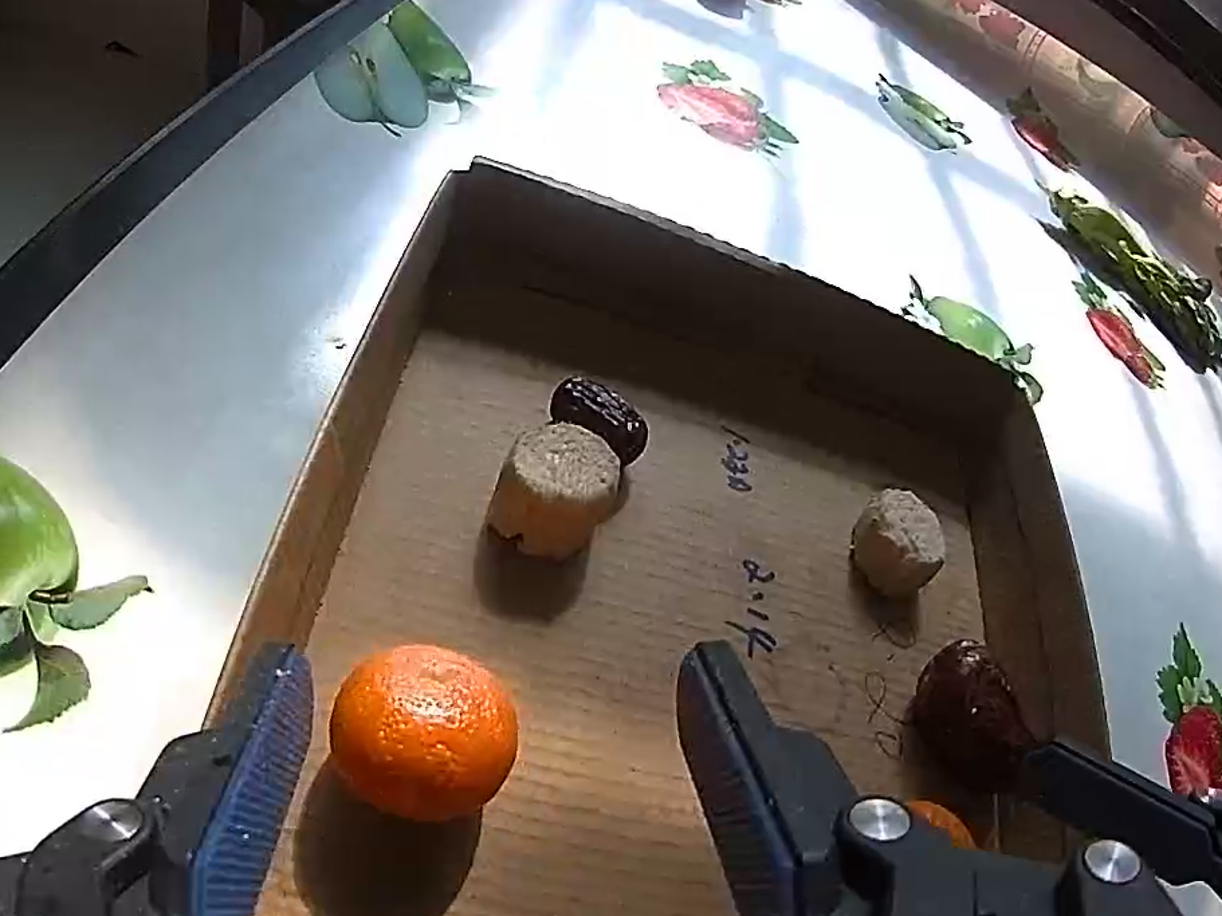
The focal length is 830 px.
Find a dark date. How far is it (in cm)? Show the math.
Position in the image: (601, 412)
Edges: (557, 388), (645, 444)
Span in the image = √((645 − 557)² + (444 − 388)²) = 104 px
True span ≈ 2.7 cm
Distance from the camera = focal length × true span ÷ span in the image = 830 × 2.7 ÷ 104 = 21.5 cm
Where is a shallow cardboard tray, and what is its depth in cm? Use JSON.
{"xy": [354, 397], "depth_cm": 17.8}
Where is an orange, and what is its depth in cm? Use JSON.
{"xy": [424, 731], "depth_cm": 13.7}
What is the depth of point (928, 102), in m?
0.48
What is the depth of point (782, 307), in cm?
24.2
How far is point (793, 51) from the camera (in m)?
0.46
